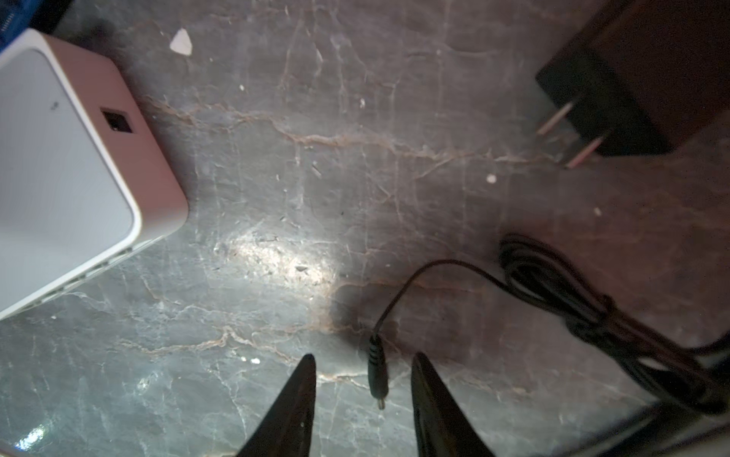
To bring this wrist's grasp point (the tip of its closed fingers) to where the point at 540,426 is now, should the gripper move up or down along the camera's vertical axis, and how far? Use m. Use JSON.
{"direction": "down", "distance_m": 0.031}

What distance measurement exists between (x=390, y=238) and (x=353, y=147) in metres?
0.036

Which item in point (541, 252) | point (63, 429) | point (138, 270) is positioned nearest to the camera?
point (541, 252)

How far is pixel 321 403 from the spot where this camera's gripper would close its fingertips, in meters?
0.044

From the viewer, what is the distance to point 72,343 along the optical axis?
0.134 metres

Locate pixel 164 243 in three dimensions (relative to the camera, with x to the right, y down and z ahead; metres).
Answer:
(-0.088, 0.009, 0.115)

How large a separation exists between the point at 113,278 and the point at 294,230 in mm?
95

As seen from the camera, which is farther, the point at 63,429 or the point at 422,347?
the point at 63,429

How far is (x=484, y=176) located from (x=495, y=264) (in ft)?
0.106

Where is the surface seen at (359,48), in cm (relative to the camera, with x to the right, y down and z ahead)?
(0.0, -5.7, 9.1)

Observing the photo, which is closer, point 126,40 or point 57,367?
point 126,40

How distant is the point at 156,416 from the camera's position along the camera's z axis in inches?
5.34

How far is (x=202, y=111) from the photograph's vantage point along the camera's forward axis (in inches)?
4.01

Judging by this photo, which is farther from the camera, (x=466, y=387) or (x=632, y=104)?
(x=466, y=387)

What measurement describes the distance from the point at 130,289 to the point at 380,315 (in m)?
0.119

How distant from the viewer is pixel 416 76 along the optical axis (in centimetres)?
9.0

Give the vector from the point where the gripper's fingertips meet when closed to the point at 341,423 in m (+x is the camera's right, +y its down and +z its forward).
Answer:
(-0.008, 0.039, 0.027)

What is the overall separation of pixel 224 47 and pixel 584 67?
11.6cm

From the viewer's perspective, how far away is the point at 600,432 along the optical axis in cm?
10.6

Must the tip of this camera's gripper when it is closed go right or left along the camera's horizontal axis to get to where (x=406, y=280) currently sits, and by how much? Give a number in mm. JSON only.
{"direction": "right", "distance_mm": 20}

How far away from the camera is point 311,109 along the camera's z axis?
3.81 inches

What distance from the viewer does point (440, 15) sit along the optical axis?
8.6cm

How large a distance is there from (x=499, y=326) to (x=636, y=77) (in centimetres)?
8.4

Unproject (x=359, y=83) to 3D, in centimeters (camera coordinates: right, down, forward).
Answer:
(0.0, -4.7, 9.3)

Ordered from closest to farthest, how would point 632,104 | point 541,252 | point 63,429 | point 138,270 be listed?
point 632,104 → point 541,252 → point 138,270 → point 63,429

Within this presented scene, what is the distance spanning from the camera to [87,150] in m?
0.086

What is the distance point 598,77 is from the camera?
0.218 feet
